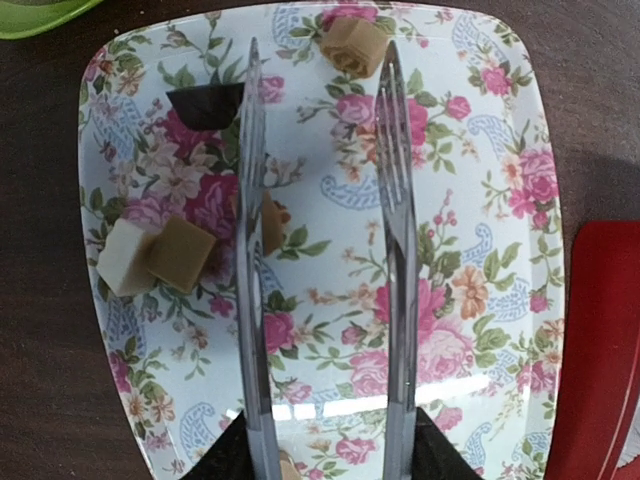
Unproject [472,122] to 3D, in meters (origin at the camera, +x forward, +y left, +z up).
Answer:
(0.144, -0.069, 0.061)

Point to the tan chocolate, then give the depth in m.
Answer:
(353,45), 0.113 m

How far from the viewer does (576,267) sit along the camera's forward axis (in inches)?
6.19

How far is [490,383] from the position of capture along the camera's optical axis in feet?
0.501

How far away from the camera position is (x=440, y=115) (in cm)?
14.2

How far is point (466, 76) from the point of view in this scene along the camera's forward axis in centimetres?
14.3

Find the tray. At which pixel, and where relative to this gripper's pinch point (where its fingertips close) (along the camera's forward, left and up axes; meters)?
(480, 331), offset (0.057, -0.073, 0.014)

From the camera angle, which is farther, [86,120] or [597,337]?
[597,337]

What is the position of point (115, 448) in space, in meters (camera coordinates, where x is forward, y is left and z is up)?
(0.133, 0.113, -0.105)

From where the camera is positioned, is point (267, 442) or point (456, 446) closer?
point (267, 442)

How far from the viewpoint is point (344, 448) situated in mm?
144

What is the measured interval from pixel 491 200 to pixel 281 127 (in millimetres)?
102

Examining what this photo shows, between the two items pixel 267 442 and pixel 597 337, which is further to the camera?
pixel 597 337

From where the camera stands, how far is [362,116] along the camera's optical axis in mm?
137

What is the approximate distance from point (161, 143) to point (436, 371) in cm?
16.1

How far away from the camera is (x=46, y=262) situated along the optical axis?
124 mm

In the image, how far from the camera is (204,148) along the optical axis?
130 mm

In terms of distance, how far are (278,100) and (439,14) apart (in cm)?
8.7

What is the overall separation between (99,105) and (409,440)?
168mm
